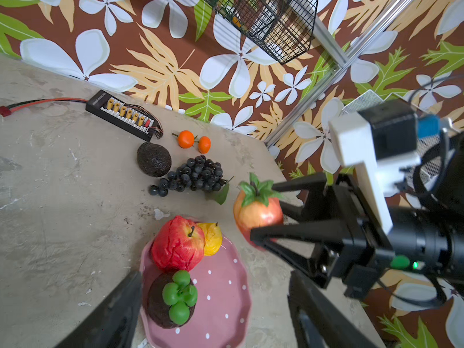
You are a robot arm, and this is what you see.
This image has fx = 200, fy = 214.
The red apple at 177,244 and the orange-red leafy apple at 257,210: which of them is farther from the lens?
The red apple
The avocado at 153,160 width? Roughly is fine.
Roughly 7 cm
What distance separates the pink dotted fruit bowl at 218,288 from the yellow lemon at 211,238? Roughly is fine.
Roughly 8 cm
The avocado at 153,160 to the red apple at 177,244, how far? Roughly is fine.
Roughly 16 cm
